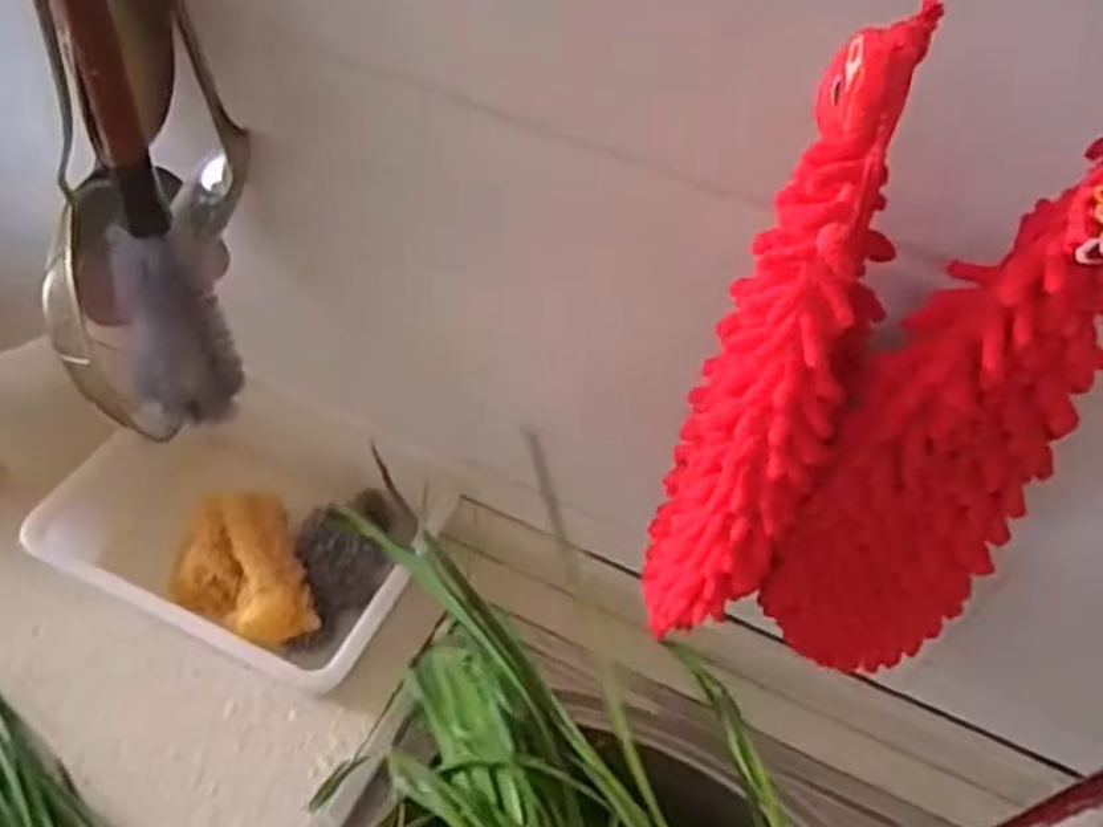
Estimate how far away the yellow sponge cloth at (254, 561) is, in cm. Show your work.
Opposite edges: (262, 492), (262, 647)
True span ≈ 11.4 cm
Apparent span = 647 - 492 = 155 px
Focal length ≈ 920 px
Distance from the camera = focal length × true span / apparent span = 920 × 11.4 / 155 = 67.7 cm
